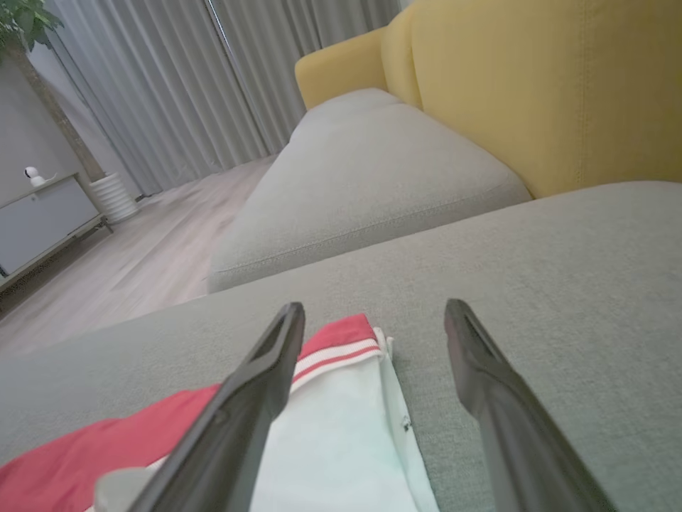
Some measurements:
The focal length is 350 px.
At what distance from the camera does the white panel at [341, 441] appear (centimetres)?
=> 15.8 cm
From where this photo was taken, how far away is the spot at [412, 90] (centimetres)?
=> 150.8 cm
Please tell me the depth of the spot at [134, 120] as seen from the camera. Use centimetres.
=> 349.4 cm
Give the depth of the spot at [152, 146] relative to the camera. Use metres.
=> 3.602 m
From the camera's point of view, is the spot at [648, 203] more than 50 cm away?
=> no
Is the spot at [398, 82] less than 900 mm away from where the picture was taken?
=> no
